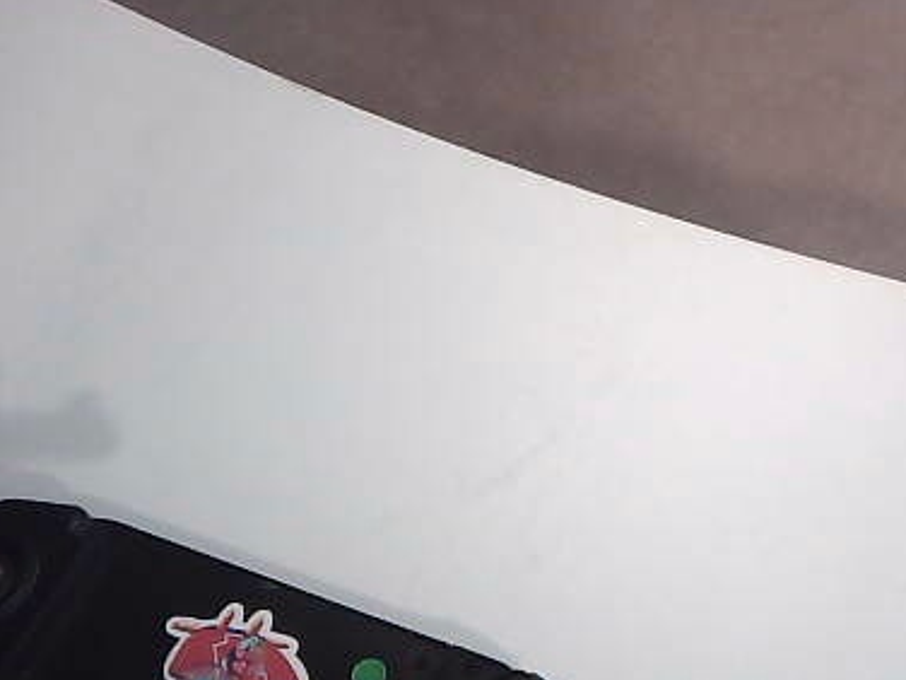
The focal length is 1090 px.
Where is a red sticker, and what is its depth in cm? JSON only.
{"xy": [237, 664], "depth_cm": 32.6}
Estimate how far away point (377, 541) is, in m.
0.372
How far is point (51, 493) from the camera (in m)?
0.387
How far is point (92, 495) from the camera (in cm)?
38.5
